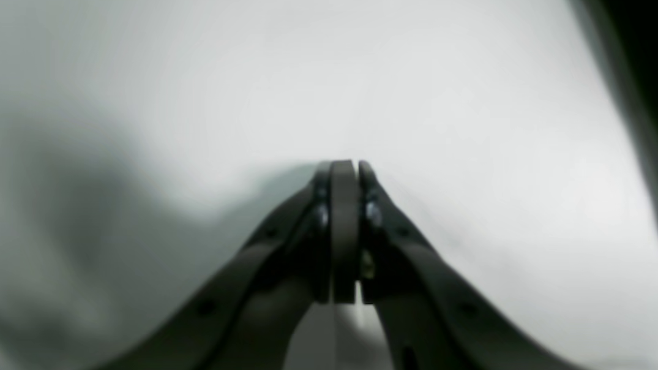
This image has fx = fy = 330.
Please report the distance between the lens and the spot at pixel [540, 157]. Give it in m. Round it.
0.12 meters.
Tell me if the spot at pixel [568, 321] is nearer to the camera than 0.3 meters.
Yes.
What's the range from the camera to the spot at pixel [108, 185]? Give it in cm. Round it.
15 centimeters.
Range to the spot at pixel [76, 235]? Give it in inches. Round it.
6 inches.
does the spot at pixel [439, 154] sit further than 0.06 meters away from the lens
Yes.
